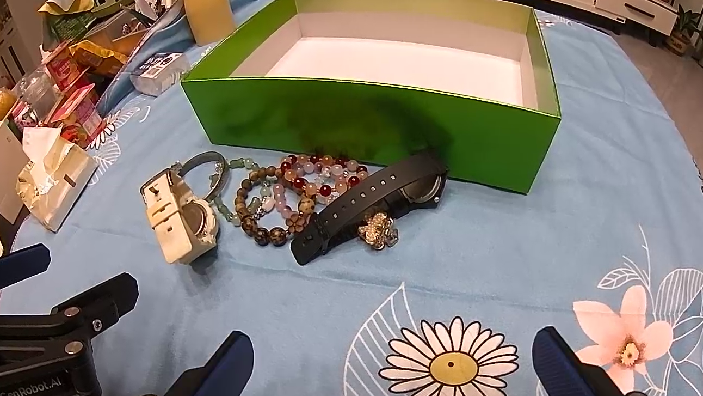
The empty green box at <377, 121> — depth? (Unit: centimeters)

about 20.6 cm

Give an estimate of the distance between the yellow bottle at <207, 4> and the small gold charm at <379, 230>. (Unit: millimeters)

about 441 mm

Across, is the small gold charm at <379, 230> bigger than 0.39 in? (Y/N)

Y

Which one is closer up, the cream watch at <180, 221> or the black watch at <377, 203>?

the cream watch

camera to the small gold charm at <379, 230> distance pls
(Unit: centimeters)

about 20.1 cm

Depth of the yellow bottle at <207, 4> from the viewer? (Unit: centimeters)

about 33.9 cm

